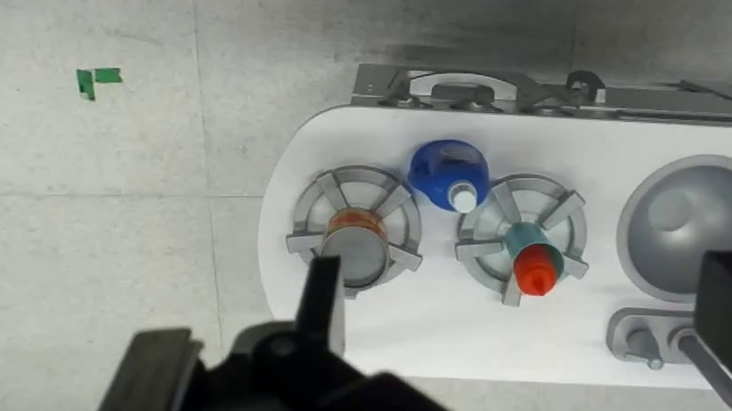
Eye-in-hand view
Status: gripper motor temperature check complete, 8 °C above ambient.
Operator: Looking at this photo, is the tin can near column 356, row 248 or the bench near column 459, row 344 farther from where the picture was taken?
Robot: bench
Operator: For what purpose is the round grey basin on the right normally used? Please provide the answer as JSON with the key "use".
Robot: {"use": "holding water for washing"}
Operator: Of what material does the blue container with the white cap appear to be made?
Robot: The blue container appears to be made of plastic.
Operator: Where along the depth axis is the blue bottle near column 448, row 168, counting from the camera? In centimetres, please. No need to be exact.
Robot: 59
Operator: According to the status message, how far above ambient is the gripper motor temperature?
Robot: The gripper motor temperature is 8 °C above ambient.
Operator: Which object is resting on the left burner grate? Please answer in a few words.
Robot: A can
